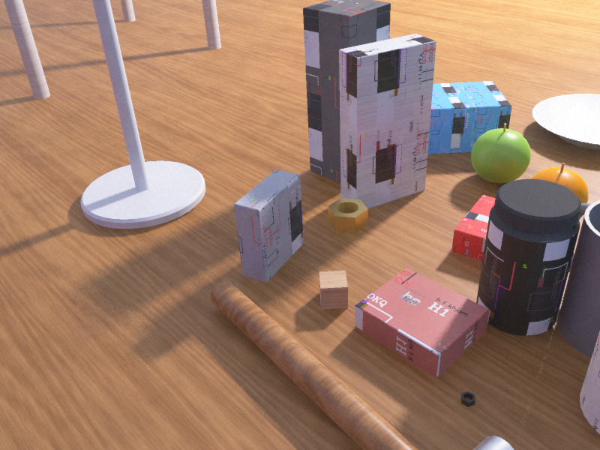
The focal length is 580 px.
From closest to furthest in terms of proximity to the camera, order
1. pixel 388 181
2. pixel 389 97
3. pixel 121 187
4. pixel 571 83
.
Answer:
1. pixel 389 97
2. pixel 388 181
3. pixel 121 187
4. pixel 571 83

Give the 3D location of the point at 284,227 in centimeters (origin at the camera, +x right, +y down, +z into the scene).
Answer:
(-1.5, 0.3, 57.9)

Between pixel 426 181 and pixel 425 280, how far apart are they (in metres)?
0.233

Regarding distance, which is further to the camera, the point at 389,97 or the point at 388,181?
the point at 388,181

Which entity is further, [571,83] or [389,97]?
[571,83]

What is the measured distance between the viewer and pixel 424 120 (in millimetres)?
654

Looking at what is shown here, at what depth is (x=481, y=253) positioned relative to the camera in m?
0.582

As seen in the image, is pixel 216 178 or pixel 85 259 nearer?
pixel 85 259

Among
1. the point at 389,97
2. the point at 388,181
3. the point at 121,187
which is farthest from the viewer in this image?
the point at 121,187

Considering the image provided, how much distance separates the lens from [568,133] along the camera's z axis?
0.813m

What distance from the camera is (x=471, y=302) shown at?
49.5 cm

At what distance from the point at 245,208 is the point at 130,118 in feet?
0.722

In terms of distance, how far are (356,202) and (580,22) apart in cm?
93.5

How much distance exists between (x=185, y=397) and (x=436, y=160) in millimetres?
470

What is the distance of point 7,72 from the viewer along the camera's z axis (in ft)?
3.903

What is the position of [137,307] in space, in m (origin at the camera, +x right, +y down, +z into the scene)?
(-0.154, 0.078, 0.553)

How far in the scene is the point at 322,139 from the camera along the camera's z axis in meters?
0.722

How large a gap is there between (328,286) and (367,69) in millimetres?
225

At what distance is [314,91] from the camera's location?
69.6 centimetres

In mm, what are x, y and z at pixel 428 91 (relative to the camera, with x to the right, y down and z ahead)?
(140, -146, 637)

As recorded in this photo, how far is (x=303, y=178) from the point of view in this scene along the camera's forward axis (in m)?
0.750

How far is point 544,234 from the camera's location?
439 millimetres

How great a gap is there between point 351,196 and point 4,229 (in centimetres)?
40.5
